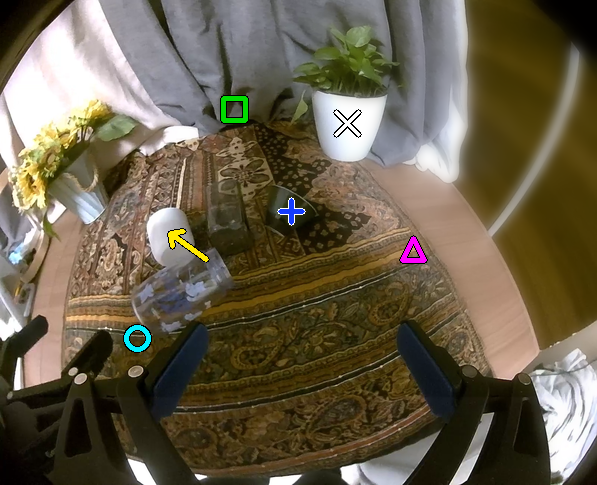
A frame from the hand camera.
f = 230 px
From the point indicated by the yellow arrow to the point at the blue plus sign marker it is 16.6cm.
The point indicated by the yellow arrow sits 26.9cm from the camera.
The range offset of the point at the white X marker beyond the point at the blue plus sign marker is 5.3cm.
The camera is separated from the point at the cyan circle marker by 24.3cm.
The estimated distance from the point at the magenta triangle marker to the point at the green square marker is 48.6cm.
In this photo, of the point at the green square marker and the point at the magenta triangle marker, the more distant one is the point at the green square marker.
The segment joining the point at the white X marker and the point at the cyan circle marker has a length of 47.4cm.
